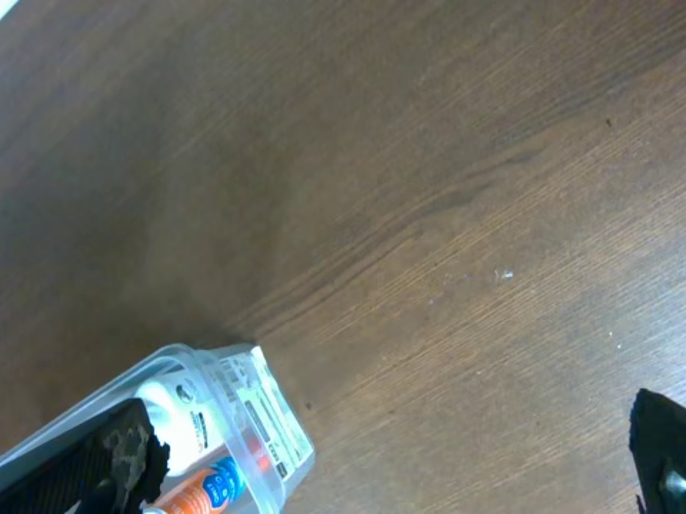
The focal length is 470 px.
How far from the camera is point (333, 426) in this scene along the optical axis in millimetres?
361

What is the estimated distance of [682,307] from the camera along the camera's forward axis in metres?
0.287

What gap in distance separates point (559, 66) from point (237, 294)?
0.986 feet

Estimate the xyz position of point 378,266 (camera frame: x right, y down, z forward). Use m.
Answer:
(0.028, 0.007, 0.353)

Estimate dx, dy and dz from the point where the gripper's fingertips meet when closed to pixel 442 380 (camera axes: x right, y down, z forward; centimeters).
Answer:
(6.7, 5.6, 24.1)

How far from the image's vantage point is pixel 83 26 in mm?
452

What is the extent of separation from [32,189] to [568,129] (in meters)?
0.484

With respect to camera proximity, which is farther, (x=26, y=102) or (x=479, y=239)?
(x=26, y=102)

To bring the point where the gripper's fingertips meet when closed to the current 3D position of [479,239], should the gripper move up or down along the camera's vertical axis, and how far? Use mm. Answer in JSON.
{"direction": "up", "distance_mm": 47}

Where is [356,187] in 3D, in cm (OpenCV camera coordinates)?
(1.1, -5.4, 36.0)

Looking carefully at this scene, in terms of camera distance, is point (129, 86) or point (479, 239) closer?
point (479, 239)

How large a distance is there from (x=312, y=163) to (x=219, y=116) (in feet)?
0.319

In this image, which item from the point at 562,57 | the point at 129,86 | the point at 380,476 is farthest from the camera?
the point at 129,86

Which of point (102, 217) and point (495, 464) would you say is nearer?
point (495, 464)

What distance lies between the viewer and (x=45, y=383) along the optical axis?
45.5 cm

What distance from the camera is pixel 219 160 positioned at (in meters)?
0.400

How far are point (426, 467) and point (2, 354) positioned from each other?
422mm

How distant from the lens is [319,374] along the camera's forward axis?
36.6 cm

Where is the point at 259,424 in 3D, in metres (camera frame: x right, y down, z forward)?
(-0.055, 0.112, 0.314)

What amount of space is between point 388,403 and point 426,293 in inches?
3.48

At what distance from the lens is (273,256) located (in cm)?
38.1

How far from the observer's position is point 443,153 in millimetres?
339

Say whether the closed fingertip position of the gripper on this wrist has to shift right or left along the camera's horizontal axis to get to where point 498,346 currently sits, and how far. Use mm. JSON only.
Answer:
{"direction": "right", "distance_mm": 105}

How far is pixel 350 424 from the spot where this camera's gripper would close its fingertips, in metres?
0.279

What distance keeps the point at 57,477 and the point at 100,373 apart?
0.414 meters

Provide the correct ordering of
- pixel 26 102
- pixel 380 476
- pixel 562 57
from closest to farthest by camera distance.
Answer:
pixel 562 57, pixel 380 476, pixel 26 102

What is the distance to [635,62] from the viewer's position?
0.981ft
